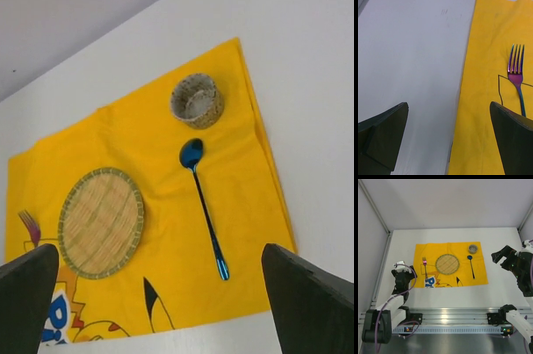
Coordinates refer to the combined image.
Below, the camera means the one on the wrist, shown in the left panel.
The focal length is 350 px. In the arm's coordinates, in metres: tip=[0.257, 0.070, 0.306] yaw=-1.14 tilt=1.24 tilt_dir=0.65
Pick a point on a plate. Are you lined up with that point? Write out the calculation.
Plate: pixel (99, 221)
Where the gripper would land if lowered vertically: (301, 289)
Gap right in the image: about -0.299 m
Gap up in the image: about 0.115 m
Image right, in the arm's axes = (cos(yaw), sin(yaw)) = (cos(-1.14), sin(-1.14)) = (0.418, -0.909)
Image up, in the arm's axes = (-sin(yaw), cos(yaw)) = (0.909, 0.418)
Move = gap right * image right + gap up * image up = -0.299 * (0.418, -0.909) + 0.115 * (0.909, 0.418) = (-0.020, 0.320) m
Goal = tip + move = (0.257, 0.070) + (-0.020, 0.320) = (0.237, 0.390) m
Length of the move = sqrt((-0.020)^2 + 0.320^2) = 0.321 m
Lined up (within 0.02 m)? 0.321 >= 0.02, so no
